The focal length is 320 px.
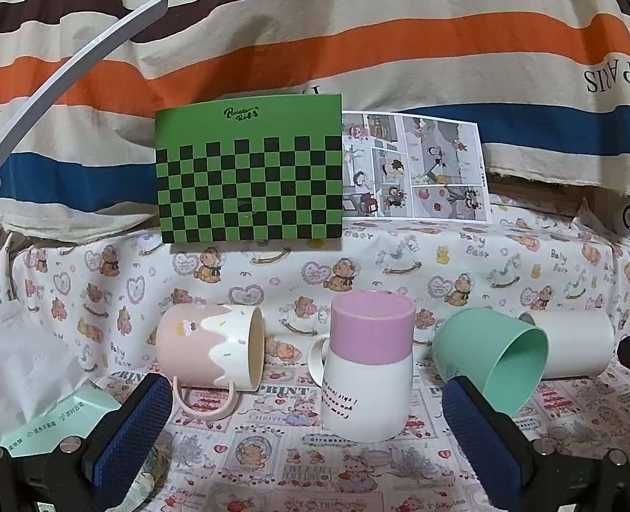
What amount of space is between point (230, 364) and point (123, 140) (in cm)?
28.8

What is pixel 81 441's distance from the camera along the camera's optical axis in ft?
0.19

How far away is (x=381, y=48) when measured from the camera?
0.37 m

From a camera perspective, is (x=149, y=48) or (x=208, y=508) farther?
(x=149, y=48)

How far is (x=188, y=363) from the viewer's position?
249 mm

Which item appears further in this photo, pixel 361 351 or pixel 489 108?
pixel 489 108

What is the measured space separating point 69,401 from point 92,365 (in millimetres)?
238

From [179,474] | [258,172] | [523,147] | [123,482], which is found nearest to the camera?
[123,482]

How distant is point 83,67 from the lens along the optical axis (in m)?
0.16

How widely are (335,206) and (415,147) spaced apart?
0.20 metres

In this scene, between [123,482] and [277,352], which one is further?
[277,352]

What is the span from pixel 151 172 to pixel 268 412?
0.975ft

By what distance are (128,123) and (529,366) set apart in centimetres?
50.2

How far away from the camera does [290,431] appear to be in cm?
23.0

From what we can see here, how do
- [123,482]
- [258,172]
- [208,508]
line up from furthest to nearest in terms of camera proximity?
1. [258,172]
2. [208,508]
3. [123,482]

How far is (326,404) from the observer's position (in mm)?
231

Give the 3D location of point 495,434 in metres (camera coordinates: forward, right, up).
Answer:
(0.064, 0.048, -0.045)

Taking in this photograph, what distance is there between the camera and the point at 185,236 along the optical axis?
28.3cm

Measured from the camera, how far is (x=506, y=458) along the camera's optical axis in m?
0.06

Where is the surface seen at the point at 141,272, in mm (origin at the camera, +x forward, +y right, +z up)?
(307, -187, -15)

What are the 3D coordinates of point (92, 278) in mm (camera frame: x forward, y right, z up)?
(311, -263, -21)

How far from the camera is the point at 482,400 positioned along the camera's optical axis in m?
0.08

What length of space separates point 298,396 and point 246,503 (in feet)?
0.42
